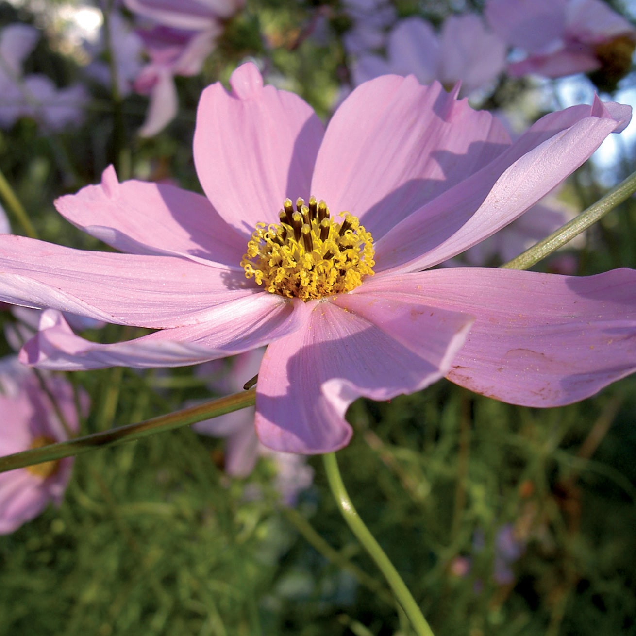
depth reading for the spot at pixel (519, 288) (centimeters) = 11.1
the pink petal near (168, 343) camera distance (centimeters) = 9.1
3D dist the spot at pixel (101, 265) to the pink petal near (168, 343) (centimeters) = 3.4
estimated depth of the spot at pixel (569, 337) (centimeters) = 10.6
